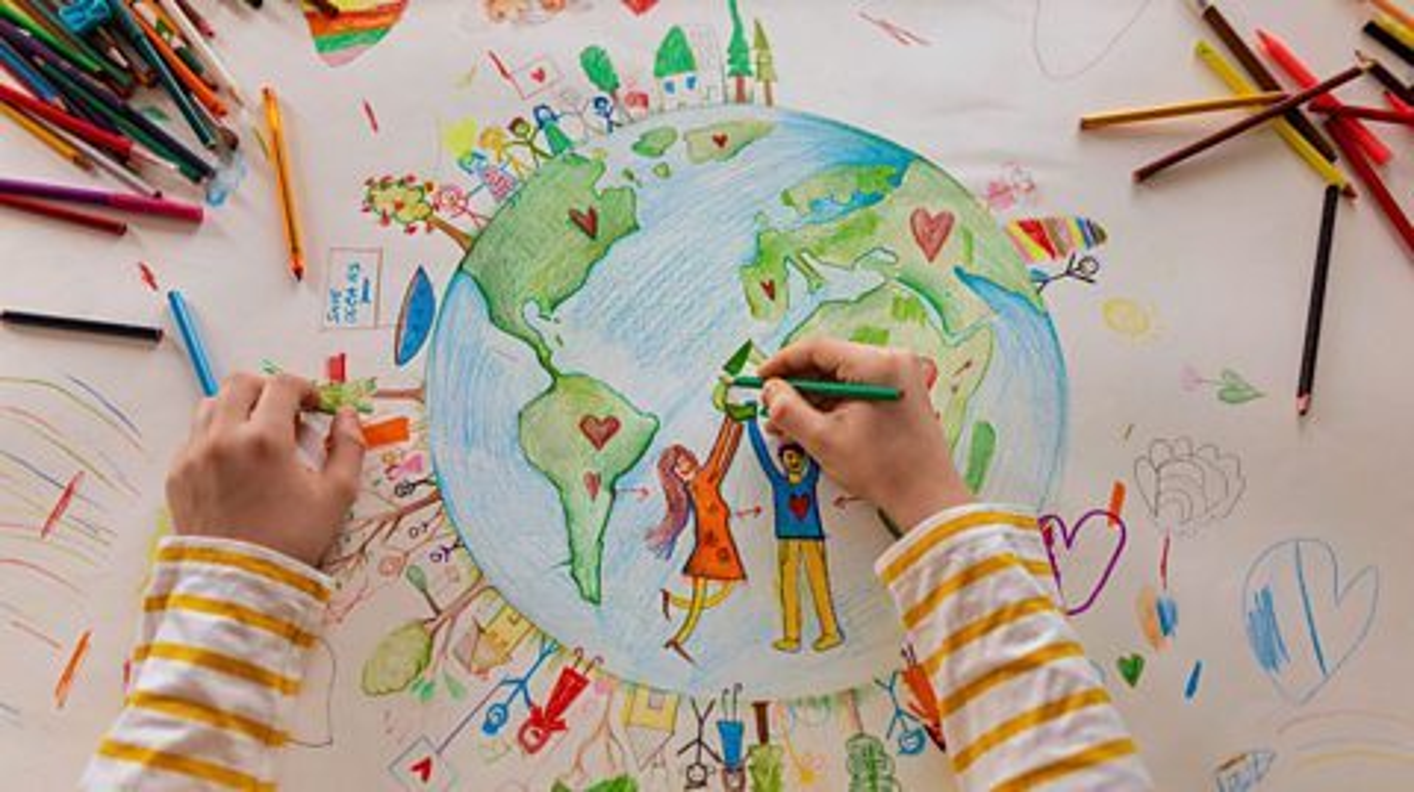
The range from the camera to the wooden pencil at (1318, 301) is 0.96 metres.
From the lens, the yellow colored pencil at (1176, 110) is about 1.00 metres away.
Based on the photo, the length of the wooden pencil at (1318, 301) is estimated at 0.15 metres.
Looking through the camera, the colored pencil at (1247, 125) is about 0.99 metres away.
